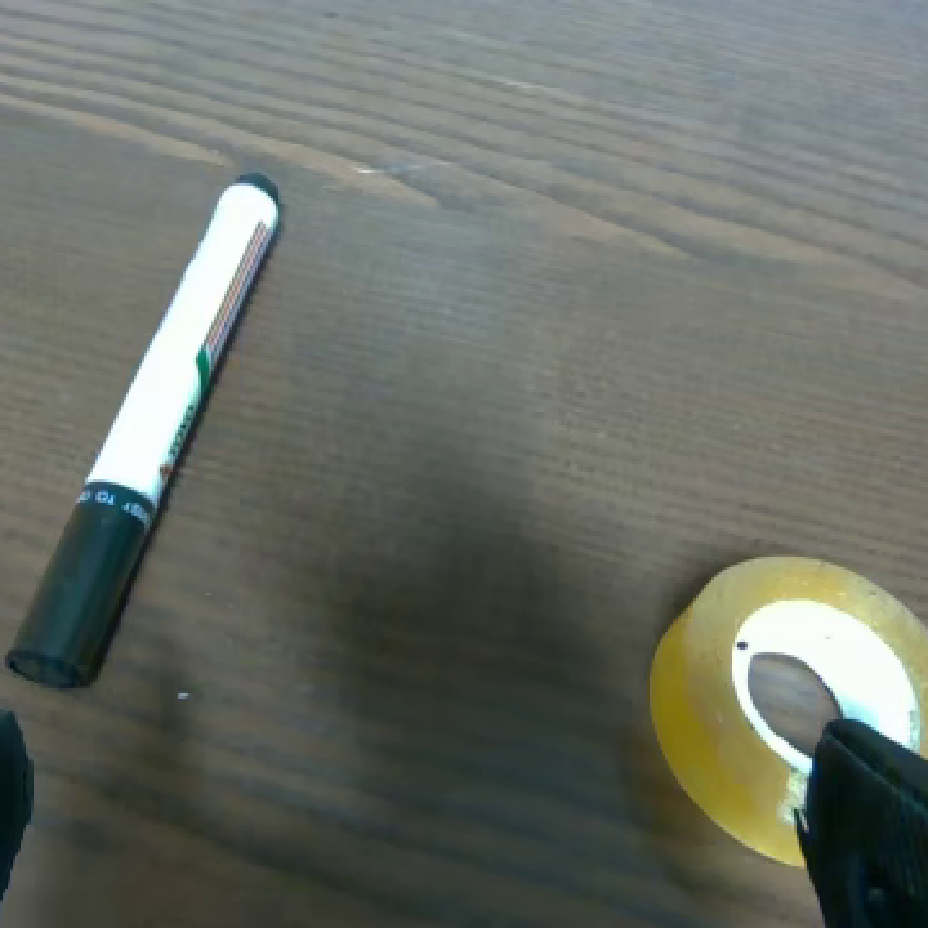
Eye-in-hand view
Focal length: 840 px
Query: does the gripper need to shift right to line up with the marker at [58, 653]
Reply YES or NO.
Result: NO.
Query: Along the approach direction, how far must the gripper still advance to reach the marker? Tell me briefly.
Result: 52 mm forward.
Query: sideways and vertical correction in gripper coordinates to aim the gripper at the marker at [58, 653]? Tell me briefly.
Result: Move 64 mm left and 27 mm down.
